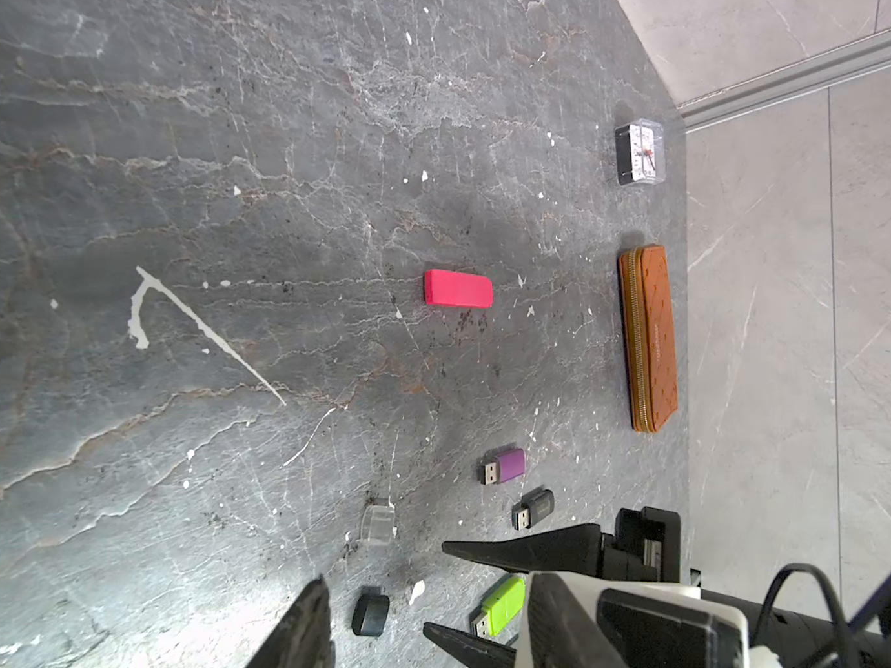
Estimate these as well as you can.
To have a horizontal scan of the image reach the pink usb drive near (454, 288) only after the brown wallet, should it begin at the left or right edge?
right

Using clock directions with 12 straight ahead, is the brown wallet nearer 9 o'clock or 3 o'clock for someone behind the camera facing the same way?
3 o'clock

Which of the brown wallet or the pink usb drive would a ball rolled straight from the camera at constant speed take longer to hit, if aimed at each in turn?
the brown wallet

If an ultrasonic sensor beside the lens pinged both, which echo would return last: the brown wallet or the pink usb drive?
the brown wallet

